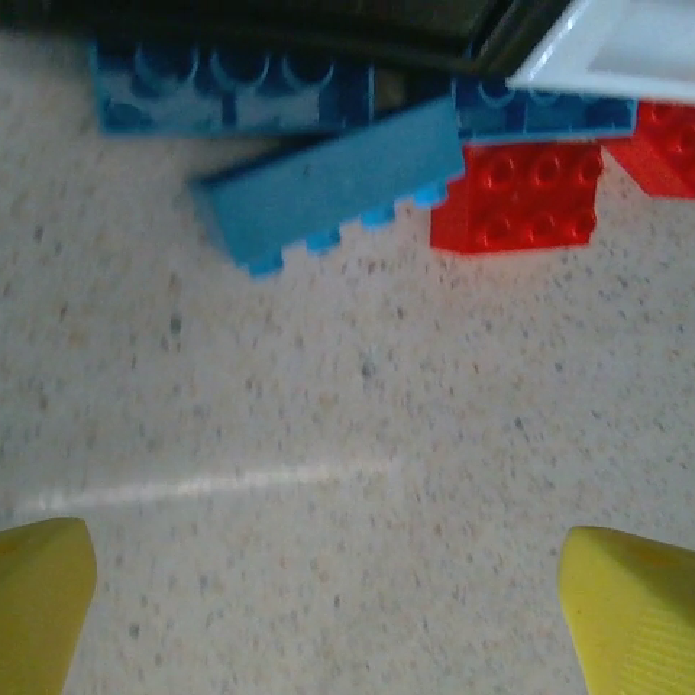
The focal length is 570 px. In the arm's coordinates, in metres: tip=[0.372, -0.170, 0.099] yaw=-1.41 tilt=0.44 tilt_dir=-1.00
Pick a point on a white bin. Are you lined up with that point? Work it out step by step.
White bin: pixel (665, 60)
Spot straight below the gripper: (214, 383)
Gap right in the picture ~ 0.113 m
Gap up in the picture ~ 0.087 m
Picture right, in the arm's axes = (cos(yaw), sin(yaw)) = (cos(-1.41), sin(-1.41)) = (0.160, -0.987)
Picture up, in the arm's axes = (-sin(yaw), cos(yaw)) = (0.987, 0.160)
Move = gap right * picture right + gap up * picture up = 0.113 * (0.160, -0.987) + 0.087 * (0.987, 0.160) = (0.104, -0.098) m
Goal = tip + move = (0.372, -0.170) + (0.104, -0.098) = (0.476, -0.268) m
Length of the move = sqrt(0.104**2 + (-0.098)**2) = 0.143 m
Lined up (within 0.02 m)? 0.143 >= 0.02, so no
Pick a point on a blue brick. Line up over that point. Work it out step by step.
Blue brick: pixel (332, 180)
Spot straight below the gripper: (214, 383)
Gap right in the picture ~ 0.024 m
Gap up in the picture ~ 0.058 m
Picture right, in the arm's axes = (cos(yaw), sin(yaw)) = (cos(-1.41), sin(-1.41)) = (0.160, -0.987)
Picture up, in the arm's axes = (-sin(yaw), cos(yaw)) = (0.987, 0.160)
Move = gap right * picture right + gap up * picture up = 0.024 * (0.160, -0.987) + 0.058 * (0.987, 0.160) = (0.061, -0.014) m
Goal = tip + move = (0.372, -0.170) + (0.061, -0.014) = (0.433, -0.184) m
Length of the move = sqrt(0.061**2 + (-0.014)**2) = 0.063 m
Lined up before the move (within 0.02 m)? 0.063 >= 0.02, so no
